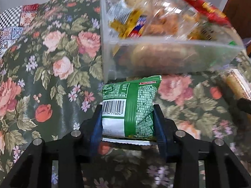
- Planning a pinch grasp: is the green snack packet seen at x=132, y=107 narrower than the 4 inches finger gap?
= Yes
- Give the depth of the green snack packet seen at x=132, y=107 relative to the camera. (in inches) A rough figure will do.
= 4
